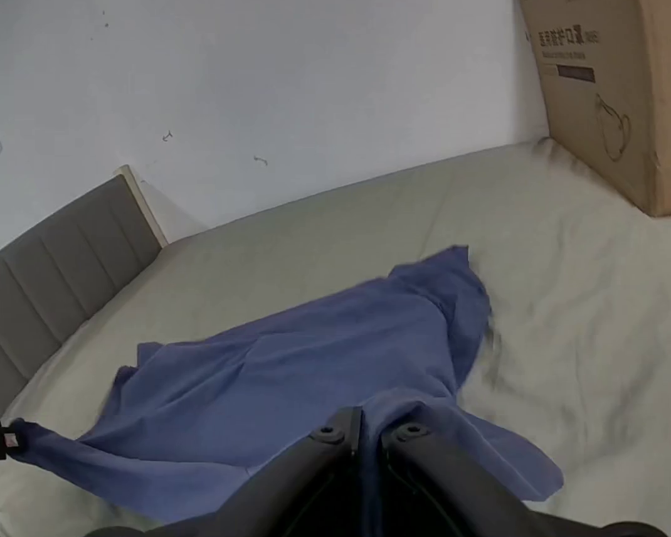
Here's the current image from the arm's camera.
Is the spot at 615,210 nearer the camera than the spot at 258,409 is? no
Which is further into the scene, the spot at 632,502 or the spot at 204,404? spot at 204,404
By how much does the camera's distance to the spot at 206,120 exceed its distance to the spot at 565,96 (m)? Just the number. 0.481
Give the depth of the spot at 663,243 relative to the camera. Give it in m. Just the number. 0.351
